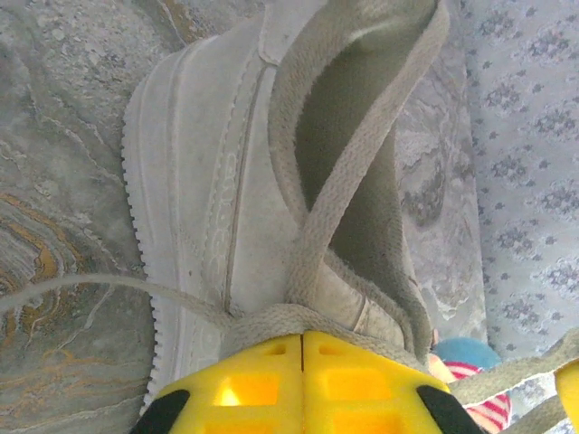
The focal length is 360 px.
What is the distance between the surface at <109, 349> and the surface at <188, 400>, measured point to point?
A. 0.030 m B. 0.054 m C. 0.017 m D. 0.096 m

D

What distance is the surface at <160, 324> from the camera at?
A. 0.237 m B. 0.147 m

B

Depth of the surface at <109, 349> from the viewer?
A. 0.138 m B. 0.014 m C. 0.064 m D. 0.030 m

A

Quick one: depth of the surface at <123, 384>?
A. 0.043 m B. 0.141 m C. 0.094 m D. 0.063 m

B

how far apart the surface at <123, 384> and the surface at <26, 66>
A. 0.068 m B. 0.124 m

B

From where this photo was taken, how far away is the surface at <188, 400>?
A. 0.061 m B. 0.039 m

A

